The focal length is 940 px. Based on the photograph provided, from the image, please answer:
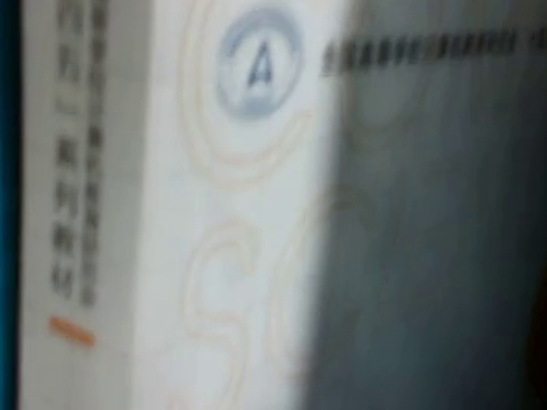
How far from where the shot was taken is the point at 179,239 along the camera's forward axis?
89 millimetres

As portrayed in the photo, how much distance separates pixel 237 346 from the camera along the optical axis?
0.101 meters

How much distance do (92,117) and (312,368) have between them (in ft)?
0.148

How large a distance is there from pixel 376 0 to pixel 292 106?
1.6 centimetres

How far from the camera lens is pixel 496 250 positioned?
147 millimetres

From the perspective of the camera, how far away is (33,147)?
3.53 inches

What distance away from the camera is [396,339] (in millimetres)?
129

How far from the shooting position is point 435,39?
11.5cm

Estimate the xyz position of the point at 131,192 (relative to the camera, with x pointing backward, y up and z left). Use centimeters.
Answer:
(-8.5, 0.1, 1.3)

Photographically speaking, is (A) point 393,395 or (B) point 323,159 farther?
(A) point 393,395

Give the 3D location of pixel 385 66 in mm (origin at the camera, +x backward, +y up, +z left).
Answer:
(-108, 16, -13)

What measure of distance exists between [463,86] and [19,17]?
2.36 inches

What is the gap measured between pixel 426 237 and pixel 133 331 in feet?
0.171

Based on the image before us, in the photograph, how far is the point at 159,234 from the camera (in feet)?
0.286

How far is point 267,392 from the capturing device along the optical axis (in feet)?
0.353

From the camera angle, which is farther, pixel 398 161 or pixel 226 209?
pixel 398 161

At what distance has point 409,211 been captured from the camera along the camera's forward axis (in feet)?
0.400

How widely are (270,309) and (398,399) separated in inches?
1.57

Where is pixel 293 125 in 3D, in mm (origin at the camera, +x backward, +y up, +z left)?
(-98, 8, -2)

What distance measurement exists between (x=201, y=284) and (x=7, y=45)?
0.029m

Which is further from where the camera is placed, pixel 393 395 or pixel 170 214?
pixel 393 395
